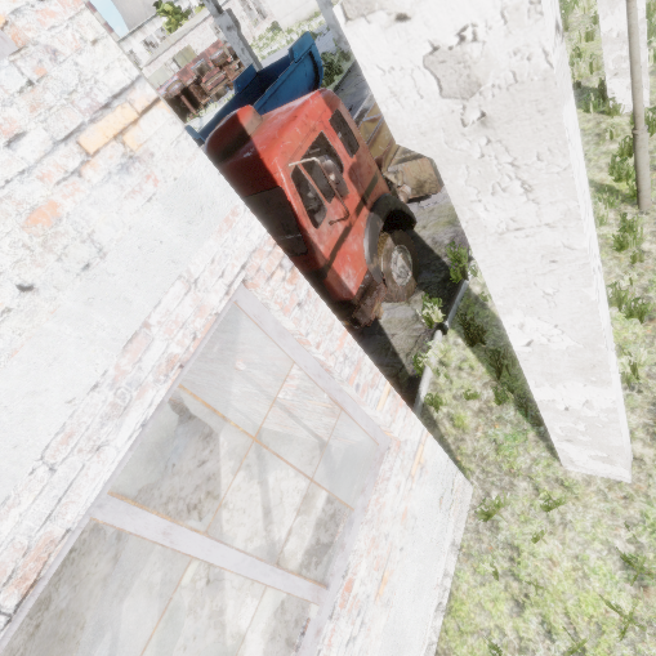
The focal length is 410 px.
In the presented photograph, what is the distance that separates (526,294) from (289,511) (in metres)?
3.50

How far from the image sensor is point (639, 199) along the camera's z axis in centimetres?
598

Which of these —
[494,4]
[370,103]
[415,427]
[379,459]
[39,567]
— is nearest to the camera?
[494,4]

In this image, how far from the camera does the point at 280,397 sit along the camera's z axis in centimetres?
415

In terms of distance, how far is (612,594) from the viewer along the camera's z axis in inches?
151

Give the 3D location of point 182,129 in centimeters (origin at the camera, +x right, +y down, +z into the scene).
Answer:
(-72, -98, 199)

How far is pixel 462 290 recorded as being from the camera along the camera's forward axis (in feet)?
22.4

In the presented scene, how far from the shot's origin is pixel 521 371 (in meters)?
5.57

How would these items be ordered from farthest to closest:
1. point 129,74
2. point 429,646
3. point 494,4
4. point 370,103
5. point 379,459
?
point 370,103, point 429,646, point 379,459, point 129,74, point 494,4

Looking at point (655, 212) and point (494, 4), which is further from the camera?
point (655, 212)

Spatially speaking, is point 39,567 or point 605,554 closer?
point 39,567

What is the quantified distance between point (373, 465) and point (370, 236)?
3.67 metres

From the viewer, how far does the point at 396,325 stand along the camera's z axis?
287 inches

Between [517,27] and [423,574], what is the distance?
14.2 ft

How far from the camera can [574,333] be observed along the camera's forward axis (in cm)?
275

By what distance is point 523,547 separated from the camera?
4.40m

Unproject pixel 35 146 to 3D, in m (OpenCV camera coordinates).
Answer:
(-1.11, -0.69, 1.54)

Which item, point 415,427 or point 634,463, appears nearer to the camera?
point 415,427

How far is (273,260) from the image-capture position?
2.48 meters

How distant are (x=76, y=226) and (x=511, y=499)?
4.93 metres

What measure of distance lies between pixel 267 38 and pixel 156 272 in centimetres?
5085

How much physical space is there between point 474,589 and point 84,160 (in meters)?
5.04

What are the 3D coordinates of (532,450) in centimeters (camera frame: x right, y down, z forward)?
(241, 143, 491)
